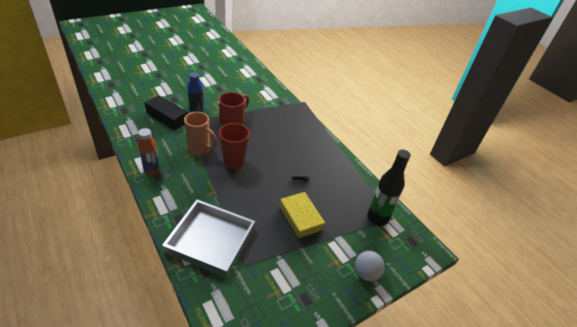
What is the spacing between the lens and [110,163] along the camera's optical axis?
2.197 metres

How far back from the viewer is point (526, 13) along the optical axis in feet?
6.436

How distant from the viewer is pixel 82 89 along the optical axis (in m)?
1.901

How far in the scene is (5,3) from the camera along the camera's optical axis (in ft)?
6.048

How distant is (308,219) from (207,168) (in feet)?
1.109

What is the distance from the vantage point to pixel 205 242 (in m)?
0.939

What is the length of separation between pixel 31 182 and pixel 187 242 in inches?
61.36

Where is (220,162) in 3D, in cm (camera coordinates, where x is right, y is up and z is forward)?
(-19.7, 0.3, 114.6)

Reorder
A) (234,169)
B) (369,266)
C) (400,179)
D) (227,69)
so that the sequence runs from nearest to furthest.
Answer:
(369,266) < (400,179) < (234,169) < (227,69)

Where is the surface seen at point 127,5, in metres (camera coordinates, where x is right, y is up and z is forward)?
(-0.722, 0.710, 1.765)

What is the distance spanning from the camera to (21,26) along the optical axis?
1939 millimetres

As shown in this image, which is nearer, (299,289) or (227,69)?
(299,289)

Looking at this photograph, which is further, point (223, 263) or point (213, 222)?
point (213, 222)

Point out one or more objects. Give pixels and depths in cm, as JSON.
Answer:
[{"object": "bottle", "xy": [388, 191], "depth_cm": 94.7}, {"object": "box", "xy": [166, 112], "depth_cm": 122.0}, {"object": "ball", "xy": [369, 266], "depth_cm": 87.5}]

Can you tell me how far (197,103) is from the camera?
50.36 inches

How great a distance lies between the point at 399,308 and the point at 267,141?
40.82 inches

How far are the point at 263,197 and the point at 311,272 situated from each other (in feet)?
0.816

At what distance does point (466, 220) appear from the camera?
2.166 m
